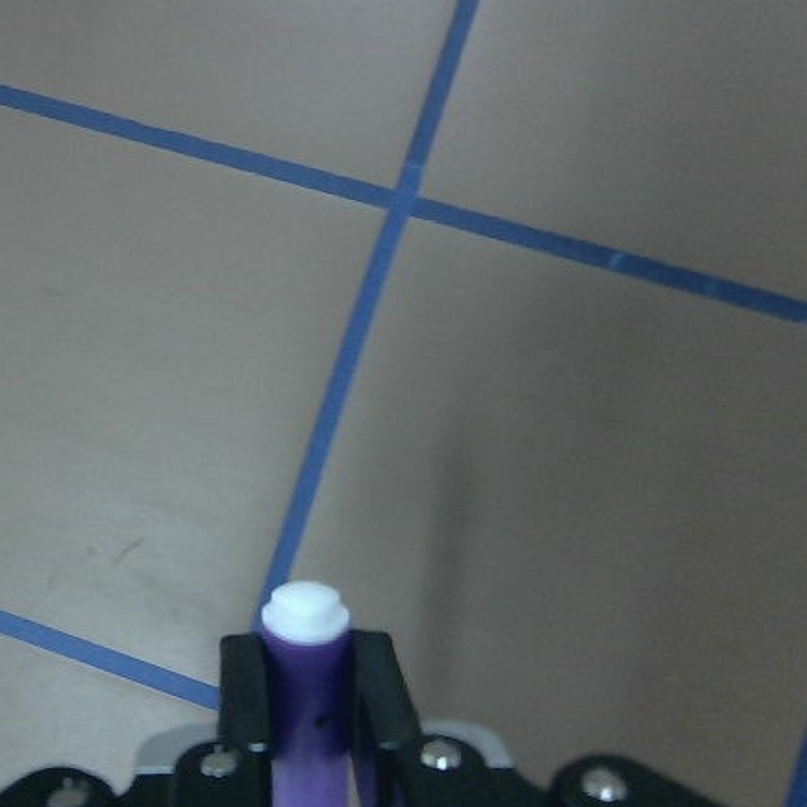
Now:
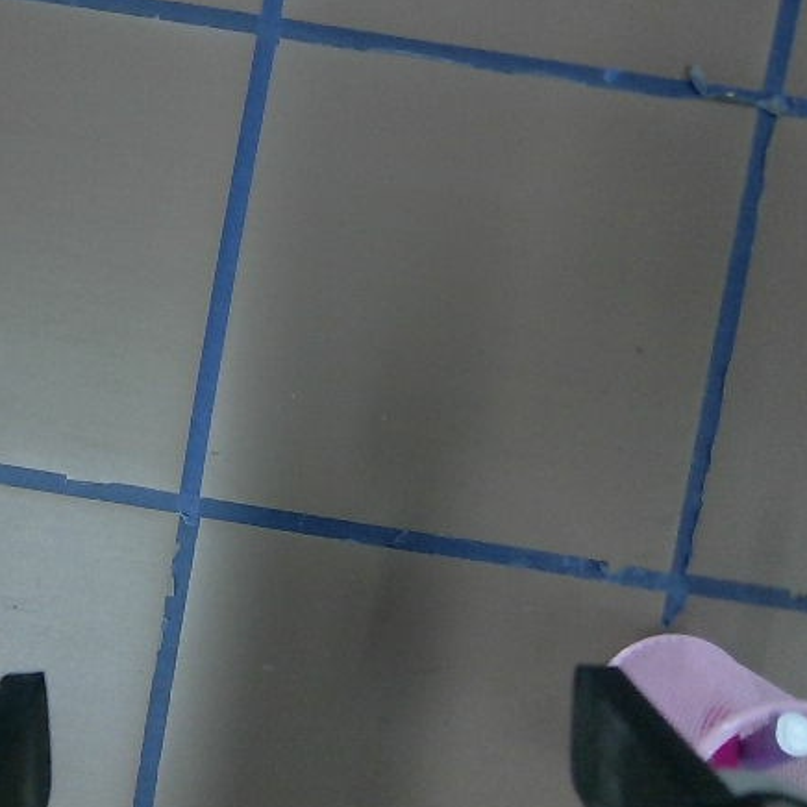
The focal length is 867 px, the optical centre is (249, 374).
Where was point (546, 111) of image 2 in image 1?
out of view
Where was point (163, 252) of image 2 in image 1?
[791, 586]
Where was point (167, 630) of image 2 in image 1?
out of view
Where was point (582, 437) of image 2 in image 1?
out of view
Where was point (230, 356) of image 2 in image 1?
out of view
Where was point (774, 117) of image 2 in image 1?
out of view
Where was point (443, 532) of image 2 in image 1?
out of view
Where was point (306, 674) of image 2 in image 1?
out of view
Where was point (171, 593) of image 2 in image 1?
out of view
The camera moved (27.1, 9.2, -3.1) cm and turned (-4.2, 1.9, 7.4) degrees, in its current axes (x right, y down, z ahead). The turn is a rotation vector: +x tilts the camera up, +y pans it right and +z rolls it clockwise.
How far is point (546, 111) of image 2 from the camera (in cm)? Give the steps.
Match in image 1: out of view, so can't triangulate
Depth by eye ~ 40.0 cm
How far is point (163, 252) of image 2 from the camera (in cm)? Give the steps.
Match in image 1: (791, 586)
Lens distortion: small
With the camera's turn undone = (791, 586) rotated by (4.2, -1.9, -7.4) degrees = (764, 449)
Shift in x = 764 - 163 = 601 px
Pixels from centre = 764 - 249 = 515 px
Depth = (focal length * move right - pixels from centre * move ahead) / shift = (867 * 27.1 - 515 * (-3.1)) / 601 = (23495.7 - (-1596.5)) / 601 = 25092.2 / 601 = 41.8 cm
